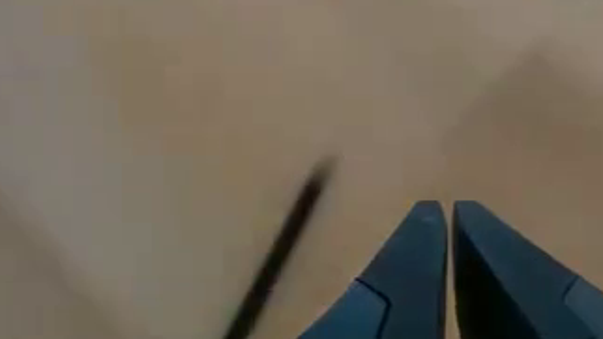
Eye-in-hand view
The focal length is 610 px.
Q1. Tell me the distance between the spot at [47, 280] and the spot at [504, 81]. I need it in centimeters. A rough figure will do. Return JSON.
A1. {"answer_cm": 14}

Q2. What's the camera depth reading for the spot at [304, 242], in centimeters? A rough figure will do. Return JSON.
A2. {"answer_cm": 17}

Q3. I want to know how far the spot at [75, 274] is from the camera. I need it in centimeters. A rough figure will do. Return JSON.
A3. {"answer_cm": 18}

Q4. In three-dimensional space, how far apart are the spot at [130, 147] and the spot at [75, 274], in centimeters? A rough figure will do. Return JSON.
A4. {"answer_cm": 4}

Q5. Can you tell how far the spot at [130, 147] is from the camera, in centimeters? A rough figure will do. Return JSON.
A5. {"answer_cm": 18}

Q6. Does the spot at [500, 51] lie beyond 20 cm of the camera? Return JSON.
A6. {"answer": false}

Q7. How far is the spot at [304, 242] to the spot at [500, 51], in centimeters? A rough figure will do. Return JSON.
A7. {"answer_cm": 7}

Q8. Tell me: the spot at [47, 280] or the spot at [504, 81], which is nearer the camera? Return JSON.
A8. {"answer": "spot at [504, 81]"}

